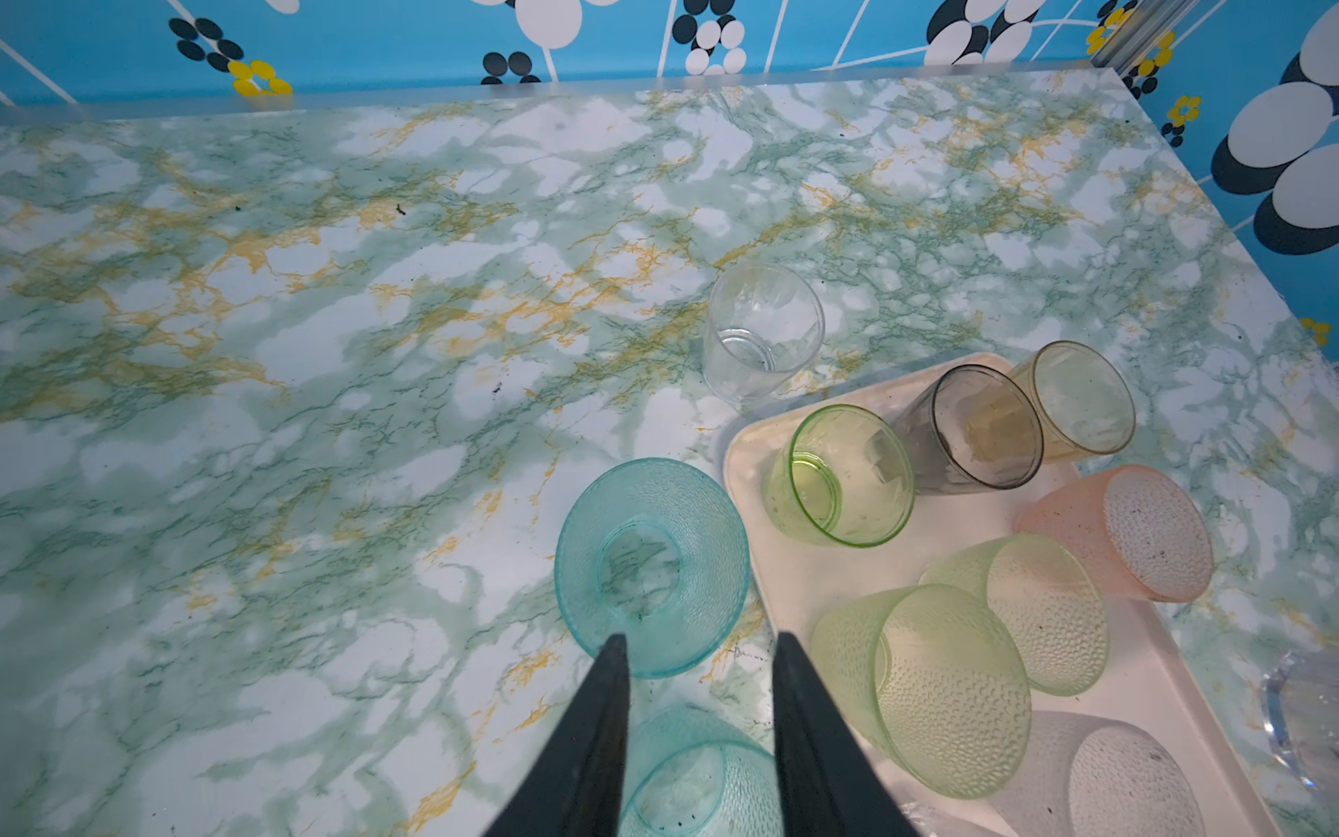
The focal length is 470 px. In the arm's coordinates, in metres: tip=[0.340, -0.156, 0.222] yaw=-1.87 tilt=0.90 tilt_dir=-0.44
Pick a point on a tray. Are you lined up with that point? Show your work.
Tray: at (1146, 690)
Spot straight below the gripper: (632, 629)
Offset right in the image: about 0.350 m
Offset up in the image: about -0.040 m
Image right, in the arm's axes = (cos(yaw), sin(yaw)) = (cos(-1.87), sin(-1.87)) = (-0.295, -0.956)
Image up, in the arm's axes = (-sin(yaw), cos(yaw)) = (0.956, -0.295)
Move = offset right * image right + offset up * image up = 0.350 * (-0.295, -0.956) + (-0.040) * (0.956, -0.295) = (-0.141, -0.323) m
New position = tip + move = (0.340, -0.156) + (-0.141, -0.323) = (0.199, -0.479) m
Distance to move = sqrt((-0.141)^2 + (-0.323)^2) = 0.352 m
Lined up (within 0.02 m)? 0.352 >= 0.02, so no
